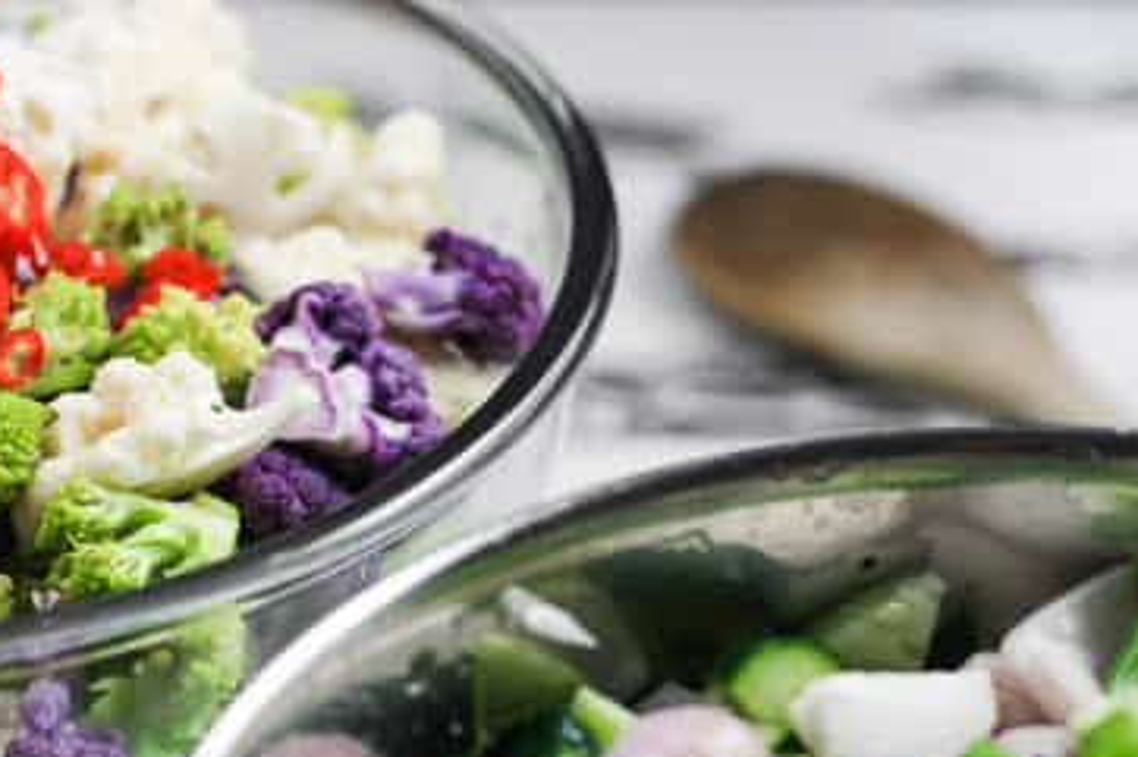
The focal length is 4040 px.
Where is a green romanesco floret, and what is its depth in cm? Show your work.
Location: (127, 538)
Endpoints: (36, 548), (237, 529)
Span in pixels = √((237 - 36)² + (548 - 529)²) = 202 px
True span ≈ 3.1 cm
Distance = focal length · true span / span in pixels = 4040 · 3.1 / 202 = 62.0 cm
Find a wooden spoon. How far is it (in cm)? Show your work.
Location: (878, 293)
Endpoints: (686, 205), (1111, 409)
Span in pixels = √((1111 - 686)² + (409 - 205)²) = 471 px
True span ≈ 10.1 cm
Distance = focal length · true span / span in pixels = 4040 · 10.1 / 471 = 86.6 cm
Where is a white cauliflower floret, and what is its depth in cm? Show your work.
Location: (149, 431)
Endpoints: (36, 469), (297, 397)
Span in pixels = √((297 - 36)² + (469 - 397)²) = 271 px
True span ≈ 4.2 cm
Distance = focal length · true span / span in pixels = 4040 · 4.2 / 271 = 62.6 cm
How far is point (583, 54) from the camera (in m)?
1.023
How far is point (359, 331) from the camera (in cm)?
65.7
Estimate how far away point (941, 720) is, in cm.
56.6
